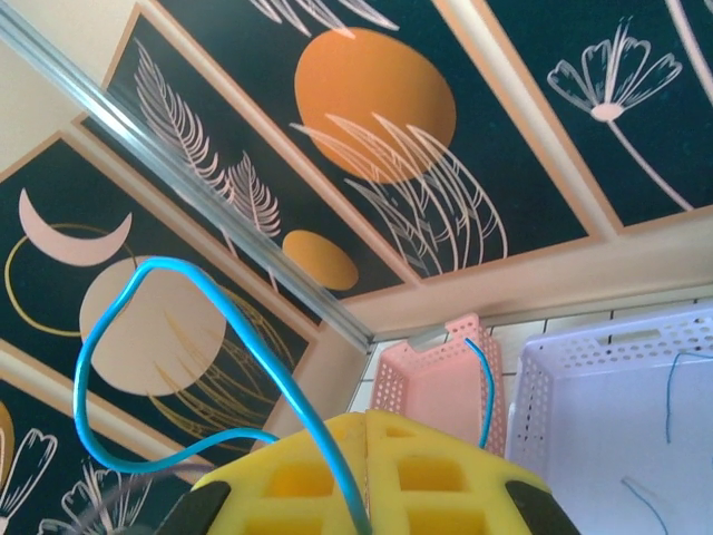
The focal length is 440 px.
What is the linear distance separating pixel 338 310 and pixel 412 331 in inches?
7.17

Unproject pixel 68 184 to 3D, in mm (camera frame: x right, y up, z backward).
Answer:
(-487, 149, -739)

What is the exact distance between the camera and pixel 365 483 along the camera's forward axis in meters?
0.064

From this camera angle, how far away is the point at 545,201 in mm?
586

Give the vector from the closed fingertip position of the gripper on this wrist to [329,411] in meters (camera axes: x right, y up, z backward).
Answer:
(-0.062, -0.276, -0.885)

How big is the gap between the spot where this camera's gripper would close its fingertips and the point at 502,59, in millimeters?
486

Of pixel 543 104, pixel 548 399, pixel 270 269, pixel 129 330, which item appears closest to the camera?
pixel 543 104

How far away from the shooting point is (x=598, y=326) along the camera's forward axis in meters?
0.533

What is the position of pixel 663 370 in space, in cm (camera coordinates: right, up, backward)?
(36.9, -11.8, -52.3)

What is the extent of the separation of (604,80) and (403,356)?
0.521m

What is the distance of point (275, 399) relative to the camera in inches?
35.67

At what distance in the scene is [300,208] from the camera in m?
0.811

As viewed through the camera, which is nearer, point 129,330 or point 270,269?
point 129,330

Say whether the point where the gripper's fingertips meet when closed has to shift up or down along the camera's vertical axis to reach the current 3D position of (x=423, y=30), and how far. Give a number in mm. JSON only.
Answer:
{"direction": "up", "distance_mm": 300}

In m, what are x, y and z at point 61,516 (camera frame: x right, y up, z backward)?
(-0.436, -0.362, -0.646)

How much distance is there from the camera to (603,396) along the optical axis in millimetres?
555

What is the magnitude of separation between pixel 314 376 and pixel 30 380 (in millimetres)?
516

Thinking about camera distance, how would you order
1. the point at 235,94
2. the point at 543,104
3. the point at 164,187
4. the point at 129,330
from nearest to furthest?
the point at 543,104 < the point at 235,94 < the point at 129,330 < the point at 164,187

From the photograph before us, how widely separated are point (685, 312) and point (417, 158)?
1.209ft

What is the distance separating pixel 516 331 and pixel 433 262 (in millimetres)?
180

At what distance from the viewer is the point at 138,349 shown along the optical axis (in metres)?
0.760

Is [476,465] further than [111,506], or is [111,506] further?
[111,506]

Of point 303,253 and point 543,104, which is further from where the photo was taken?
point 303,253

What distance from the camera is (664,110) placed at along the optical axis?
1.464 feet

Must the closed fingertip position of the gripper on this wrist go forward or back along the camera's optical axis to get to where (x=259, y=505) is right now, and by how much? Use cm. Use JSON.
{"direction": "back", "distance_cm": 3.4}

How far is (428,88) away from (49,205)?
629 millimetres

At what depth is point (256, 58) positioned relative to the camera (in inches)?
23.42
